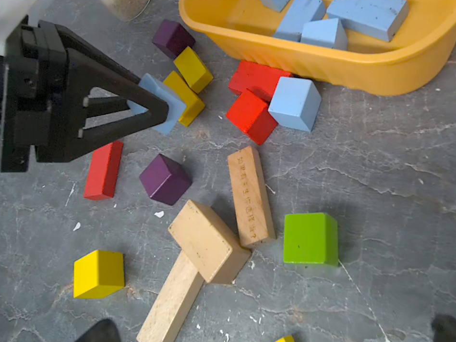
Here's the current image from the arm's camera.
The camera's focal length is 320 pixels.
[request] narrower than 6 centimeters, the red block at x=247, y=113? Write 1 for yes and 0 for no.
[reply] 1
[request] the green block at x=311, y=231 vs the red block at x=247, y=113, which is further away
[reply] the red block
